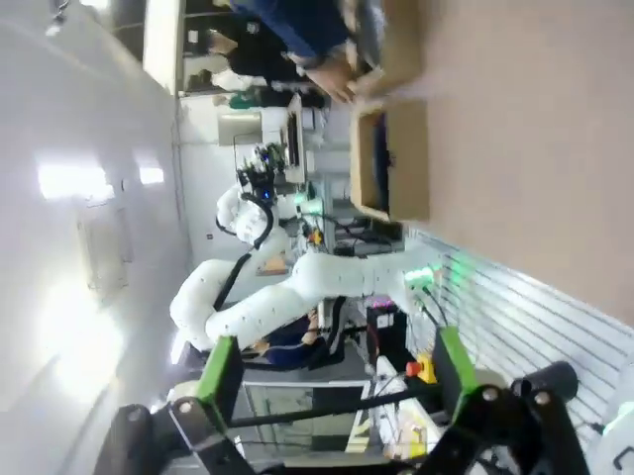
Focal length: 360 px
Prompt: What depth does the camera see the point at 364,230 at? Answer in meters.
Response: 2.77m

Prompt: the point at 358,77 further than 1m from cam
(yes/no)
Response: no

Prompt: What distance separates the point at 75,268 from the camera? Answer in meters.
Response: 2.29m

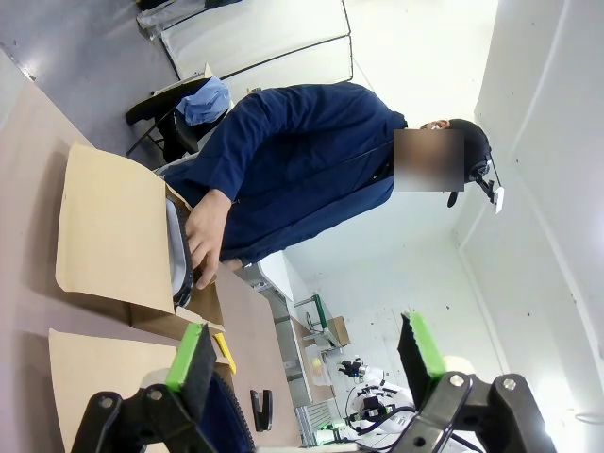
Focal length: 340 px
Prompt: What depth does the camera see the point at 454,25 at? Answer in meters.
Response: 2.38m

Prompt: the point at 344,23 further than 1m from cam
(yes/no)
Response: yes

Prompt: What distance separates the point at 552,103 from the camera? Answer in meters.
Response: 1.69m

